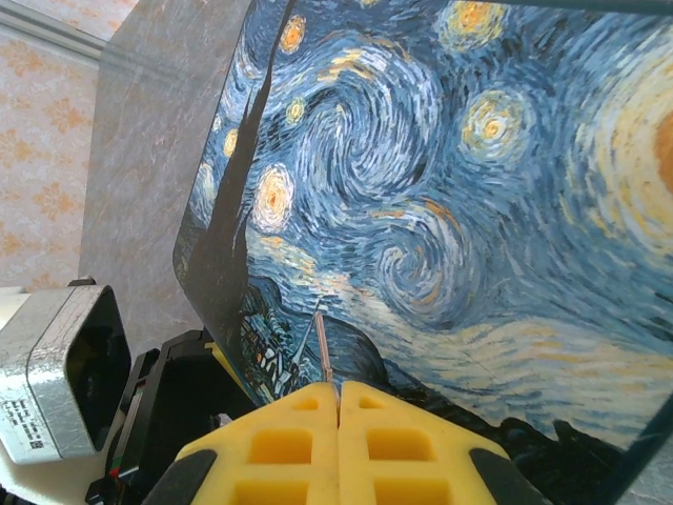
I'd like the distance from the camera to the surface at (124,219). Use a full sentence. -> In camera coordinates, the surface at (124,219) has a depth of 48.1 cm.
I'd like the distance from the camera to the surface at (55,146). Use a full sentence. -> In camera coordinates, the surface at (55,146) has a depth of 64.3 cm.
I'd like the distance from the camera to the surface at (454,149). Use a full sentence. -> In camera coordinates, the surface at (454,149) has a depth of 9.2 cm.
